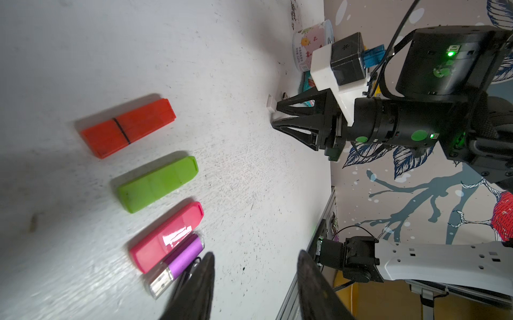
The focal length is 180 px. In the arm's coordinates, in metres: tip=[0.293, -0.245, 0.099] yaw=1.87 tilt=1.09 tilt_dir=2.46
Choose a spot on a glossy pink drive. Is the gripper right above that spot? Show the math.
Glossy pink drive: pixel (168, 237)
Where the gripper would land: (170, 231)
Offset right in the image ≈ -0.001 m
Offset up in the image ≈ -0.004 m
Image right, in the arm's axes = (cos(yaw), sin(yaw)) = (cos(1.87), sin(1.87)) = (-0.295, 0.956)
Image up, in the arm's axes = (-sin(yaw), cos(yaw)) = (-0.956, -0.295)
Move = offset right × image right + offset up × image up = -0.001 × (-0.295, 0.956) + (-0.004) × (-0.956, -0.295) = (0.004, 0.000) m
Target = tip + move = (0.293, -0.245) + (0.004, 0.000) = (0.297, -0.245) m
Distance to move = √(0.004² + 0.000²) = 0.004 m
Lined up (within 0.02 m)? 0.004 < 0.02, so yes
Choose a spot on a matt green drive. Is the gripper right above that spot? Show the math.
Matt green drive: pixel (158, 184)
Where the gripper would land: (170, 231)
Offset right in the image ≈ -0.011 m
Offset up in the image ≈ 0.034 m
Image right, in the arm's axes = (cos(yaw), sin(yaw)) = (cos(1.87), sin(1.87)) = (-0.295, 0.956)
Image up, in the arm's axes = (-sin(yaw), cos(yaw)) = (-0.956, -0.295)
Move = offset right × image right + offset up × image up = -0.011 × (-0.295, 0.956) + 0.034 × (-0.956, -0.295) = (-0.029, -0.021) m
Target = tip + move = (0.293, -0.245) + (-0.029, -0.021) = (0.264, -0.266) m
Distance to move = √((-0.029)² + (-0.021)²) = 0.036 m
Lined up (within 0.02 m)? 0.036 ≥ 0.02, so no
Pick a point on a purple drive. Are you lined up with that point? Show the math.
Purple drive: pixel (184, 254)
Where the gripper would land: (170, 231)
Offset right in the image ≈ 0.014 m
Offset up in the image ≈ -0.021 m
Image right, in the arm's axes = (cos(yaw), sin(yaw)) = (cos(1.87), sin(1.87)) = (-0.295, 0.956)
Image up, in the arm's axes = (-sin(yaw), cos(yaw)) = (-0.956, -0.295)
Move = offset right × image right + offset up × image up = 0.014 × (-0.295, 0.956) + (-0.021) × (-0.956, -0.295) = (0.016, 0.020) m
Target = tip + move = (0.293, -0.245) + (0.016, 0.020) = (0.309, -0.225) m
Distance to move = √(0.016² + 0.020²) = 0.026 m
Lined up (within 0.02 m)? 0.026 ≥ 0.02, so no
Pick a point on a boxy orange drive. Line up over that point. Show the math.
Boxy orange drive: pixel (128, 128)
Where the gripper would land: (170, 231)
Offset right in the image ≈ -0.030 m
Offset up in the image ≈ 0.068 m
Image right, in the arm's axes = (cos(yaw), sin(yaw)) = (cos(1.87), sin(1.87)) = (-0.295, 0.956)
Image up, in the arm's axes = (-sin(yaw), cos(yaw)) = (-0.956, -0.295)
Move = offset right × image right + offset up × image up = -0.030 × (-0.295, 0.956) + 0.068 × (-0.956, -0.295) = (-0.056, -0.049) m
Target = tip + move = (0.293, -0.245) + (-0.056, -0.049) = (0.237, -0.294) m
Distance to move = √((-0.056)² + (-0.049)²) = 0.074 m
Already lined up (within 0.02 m)? 0.074 ≥ 0.02, so no
